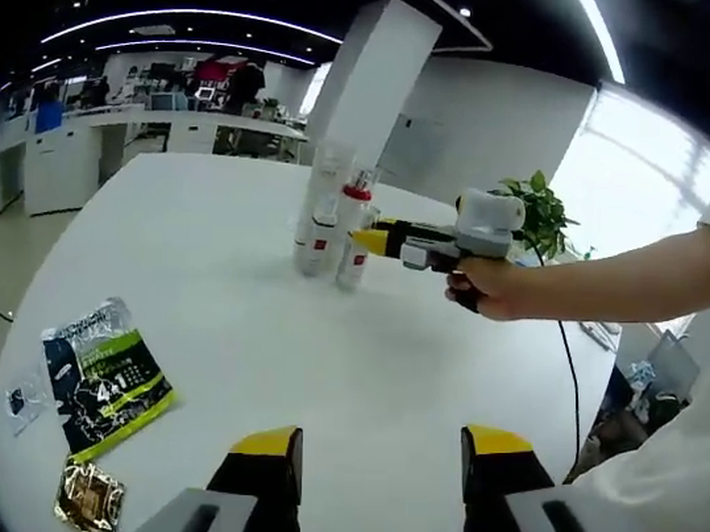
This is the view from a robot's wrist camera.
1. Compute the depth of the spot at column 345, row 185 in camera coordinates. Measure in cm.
I'd say 37.7 cm.
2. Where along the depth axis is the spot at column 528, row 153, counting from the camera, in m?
It's roughly 2.064 m from the lens.
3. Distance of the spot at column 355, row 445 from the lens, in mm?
194 mm or so.
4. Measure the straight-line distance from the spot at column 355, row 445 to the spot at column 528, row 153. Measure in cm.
Straight line: 274.0 cm.
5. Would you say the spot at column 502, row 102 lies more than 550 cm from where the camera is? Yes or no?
No.
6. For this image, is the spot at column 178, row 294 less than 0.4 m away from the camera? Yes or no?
Yes.
